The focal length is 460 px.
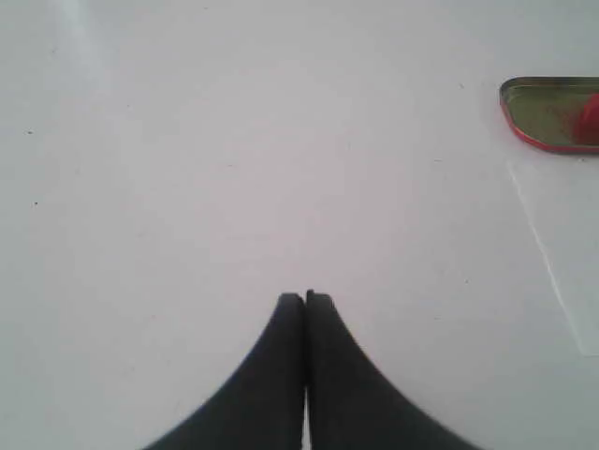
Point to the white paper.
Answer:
[562,235]

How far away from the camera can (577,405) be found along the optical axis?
0.211m

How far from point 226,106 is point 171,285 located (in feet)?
0.546

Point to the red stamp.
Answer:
(590,121)

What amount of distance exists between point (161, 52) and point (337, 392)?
406 millimetres

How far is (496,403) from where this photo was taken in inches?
8.31

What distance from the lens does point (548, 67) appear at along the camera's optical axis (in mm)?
407

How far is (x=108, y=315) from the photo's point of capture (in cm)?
23.8

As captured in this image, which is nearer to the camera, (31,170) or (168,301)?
(168,301)

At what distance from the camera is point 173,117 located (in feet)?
1.159

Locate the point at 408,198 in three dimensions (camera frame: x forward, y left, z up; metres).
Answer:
(0.298, -0.071, 0.003)

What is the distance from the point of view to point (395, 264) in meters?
0.262

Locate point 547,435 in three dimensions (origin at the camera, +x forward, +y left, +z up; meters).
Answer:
(0.202, -0.108, -0.101)

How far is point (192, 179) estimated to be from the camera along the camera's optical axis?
30.7 cm

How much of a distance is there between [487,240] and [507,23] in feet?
0.941

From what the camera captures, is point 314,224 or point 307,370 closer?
point 307,370

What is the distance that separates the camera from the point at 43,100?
1.198 feet

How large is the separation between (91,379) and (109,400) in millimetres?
15

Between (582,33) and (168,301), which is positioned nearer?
(168,301)
